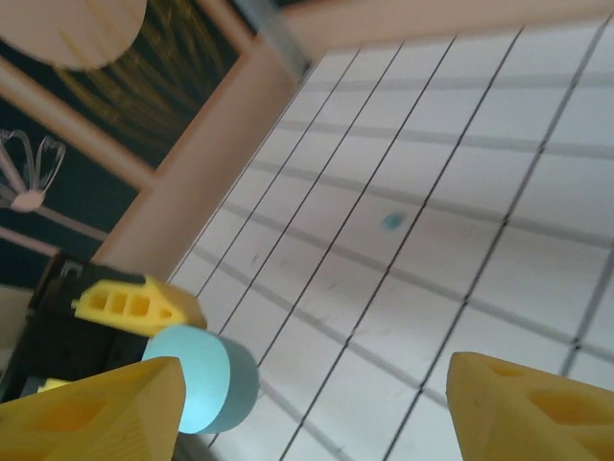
Query: please estimate depth for the case at (198, 379)
[millimeters] Digits only.
Result: 152
Query: Please report how much more distance separates the camera from pixel (345, 30) than from pixel (398, 415). [millimeters] Digits only.
Result: 359
Query: Work out how far pixel (185, 286) is from the camera's viewpoint. [millimeters] Digits only.
Result: 675
Query: Measure the straight-line distance from the case at (198, 379) to pixel (398, 415). [millimeters] Digits only.
Result: 284
Query: How far back from the lens is pixel (100, 97) in millimeters? Digits only.
Result: 638
